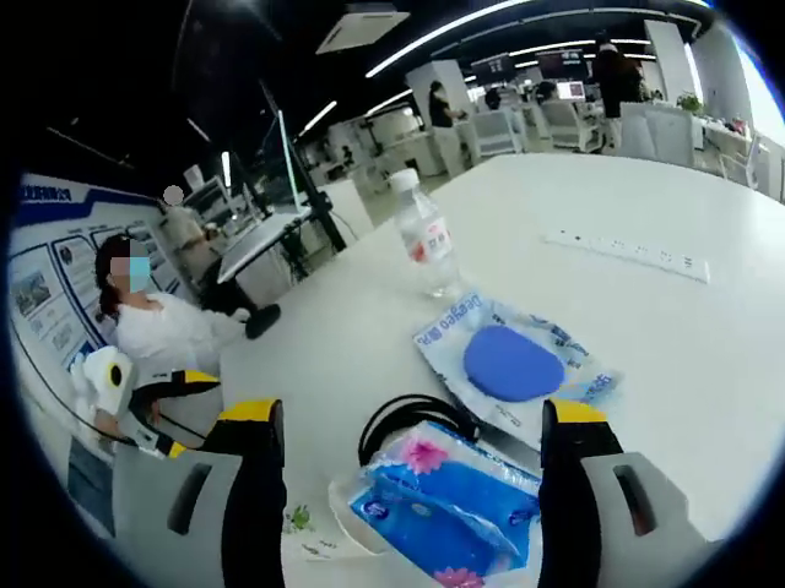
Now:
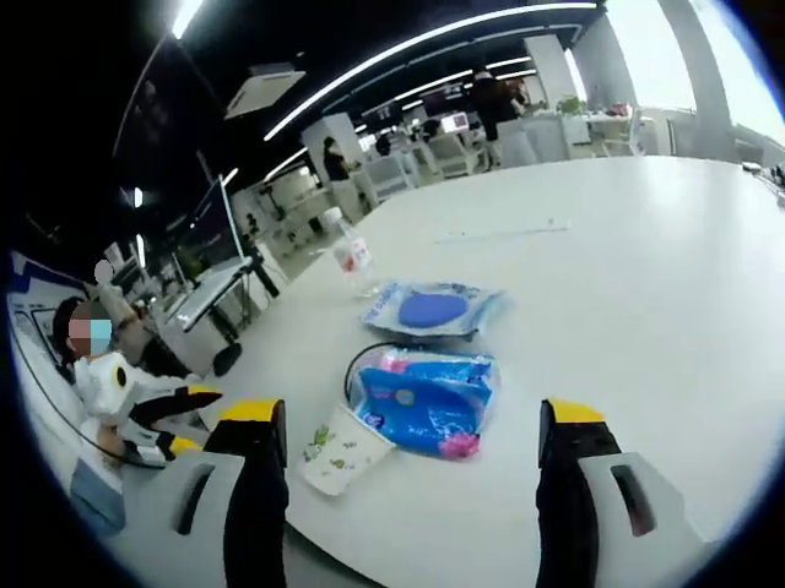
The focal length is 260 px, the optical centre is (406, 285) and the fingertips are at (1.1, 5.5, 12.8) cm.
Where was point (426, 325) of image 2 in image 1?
[495, 394]
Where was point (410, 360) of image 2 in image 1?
[451, 455]
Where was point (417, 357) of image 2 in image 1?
[463, 453]
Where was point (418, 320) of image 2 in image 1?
[487, 381]
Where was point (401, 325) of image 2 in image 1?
[464, 376]
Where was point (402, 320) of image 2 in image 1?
[468, 368]
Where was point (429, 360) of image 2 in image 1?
[477, 467]
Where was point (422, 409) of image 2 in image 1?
[436, 529]
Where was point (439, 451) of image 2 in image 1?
[435, 577]
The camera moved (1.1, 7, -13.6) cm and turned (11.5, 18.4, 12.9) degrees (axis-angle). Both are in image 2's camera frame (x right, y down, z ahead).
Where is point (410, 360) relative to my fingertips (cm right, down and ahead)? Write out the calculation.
In image 1: (451, 455)
Lens distortion: too large to triangulate
Estimated depth ≈ 27.6 cm
Right of the camera ≈ 0.4 cm
Down from the camera ≈ 8.3 cm
From the fingertips = (right, down, depth) - fingertips = (0.4, 8.3, 27.6) - (1.1, 5.5, 12.8) = (-0.7, 2.8, 14.8) cm
Would the fingertips close on that exact spot? no
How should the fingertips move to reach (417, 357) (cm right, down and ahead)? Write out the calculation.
In image 1: (463, 453)
Lens distortion: too large to triangulate
Estimated depth ≈ 27.9 cm
Right of the camera ≈ 1.2 cm
Down from the camera ≈ 7.9 cm
From the fingertips = (right, down, depth) - fingertips = (1.2, 7.9, 27.9) - (1.1, 5.5, 12.8) = (0.1, 2.4, 15.1) cm
Would the fingertips close on that exact spot? no
